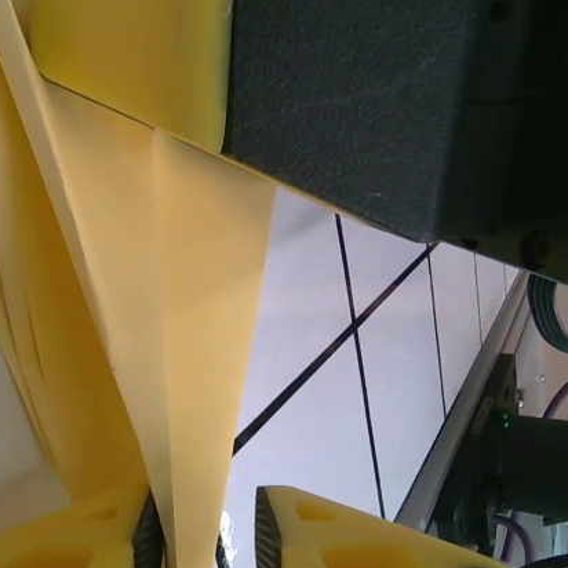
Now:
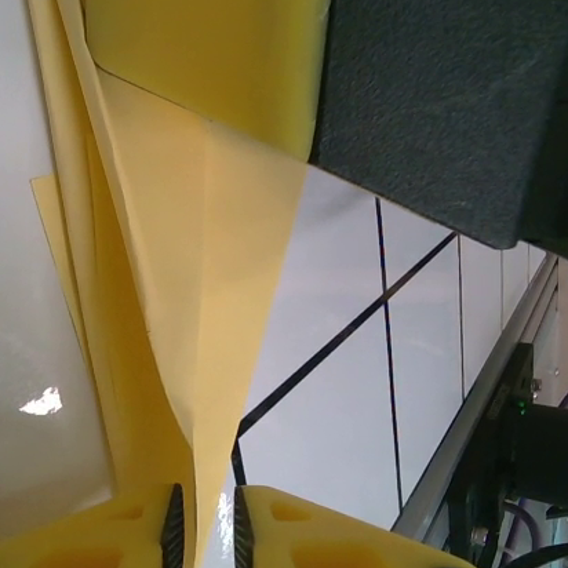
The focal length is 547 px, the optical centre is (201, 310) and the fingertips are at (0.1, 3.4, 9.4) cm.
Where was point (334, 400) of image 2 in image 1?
[312, 424]
